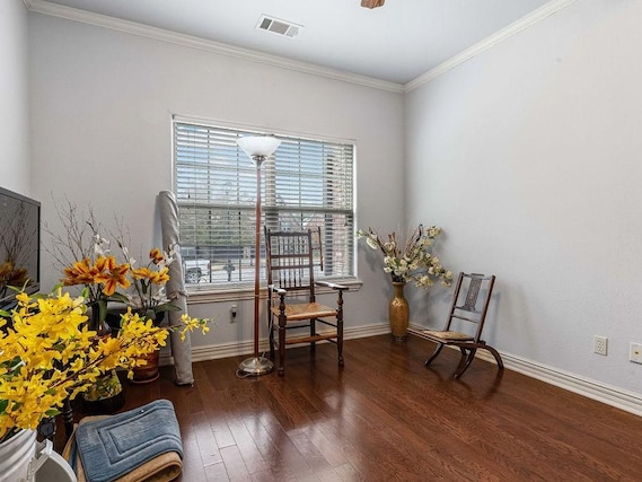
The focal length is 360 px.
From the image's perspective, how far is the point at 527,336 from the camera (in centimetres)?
281

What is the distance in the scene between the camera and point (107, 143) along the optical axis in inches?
107

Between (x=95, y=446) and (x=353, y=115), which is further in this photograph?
(x=353, y=115)

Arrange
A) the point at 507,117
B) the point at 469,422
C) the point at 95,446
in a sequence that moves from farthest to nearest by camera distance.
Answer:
the point at 507,117 > the point at 469,422 > the point at 95,446

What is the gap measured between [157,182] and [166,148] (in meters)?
0.29

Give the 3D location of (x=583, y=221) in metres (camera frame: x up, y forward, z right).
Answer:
(0.13, 2.49, 1.78)

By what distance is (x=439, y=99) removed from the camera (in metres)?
3.60

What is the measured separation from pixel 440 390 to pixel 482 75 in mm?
2630

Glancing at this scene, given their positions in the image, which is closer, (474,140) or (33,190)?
(33,190)

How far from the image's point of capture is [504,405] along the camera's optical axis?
89.2 inches

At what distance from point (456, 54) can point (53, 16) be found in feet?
10.8

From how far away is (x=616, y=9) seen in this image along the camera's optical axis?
232cm

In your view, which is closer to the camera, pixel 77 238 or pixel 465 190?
pixel 77 238

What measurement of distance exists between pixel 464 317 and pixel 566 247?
0.98 meters

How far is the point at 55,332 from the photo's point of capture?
586 millimetres

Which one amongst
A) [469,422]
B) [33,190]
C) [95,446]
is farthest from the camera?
[33,190]

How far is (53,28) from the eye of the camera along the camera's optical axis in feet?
8.32

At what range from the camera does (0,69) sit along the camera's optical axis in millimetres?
1955

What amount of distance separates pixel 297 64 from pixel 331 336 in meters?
2.52

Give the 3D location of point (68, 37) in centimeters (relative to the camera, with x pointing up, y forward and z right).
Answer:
(150, 258, -186)

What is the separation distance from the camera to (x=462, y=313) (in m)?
3.33

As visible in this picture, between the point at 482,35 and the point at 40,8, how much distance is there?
339cm

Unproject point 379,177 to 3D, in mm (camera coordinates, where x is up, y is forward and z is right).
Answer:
(681, 3885, 628)
